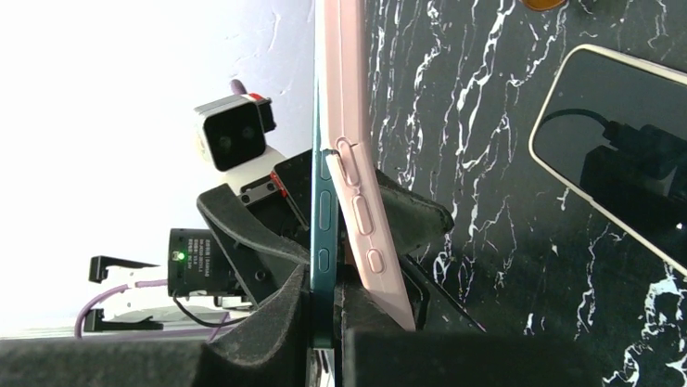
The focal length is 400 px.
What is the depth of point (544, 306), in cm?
27.9
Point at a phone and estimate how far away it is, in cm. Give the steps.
Location: (633, 139)
Opposite edges: (628, 232), (679, 72)
Size in pixels = sqrt((679 - 628)^2 + (232 - 72)^2) = 168 px
Physical size: about 7.9 cm
Distance from the camera = focal length * physical size / size in pixels = 400 * 7.9 / 168 = 18.8 cm
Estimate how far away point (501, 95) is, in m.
0.33
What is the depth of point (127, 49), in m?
0.62
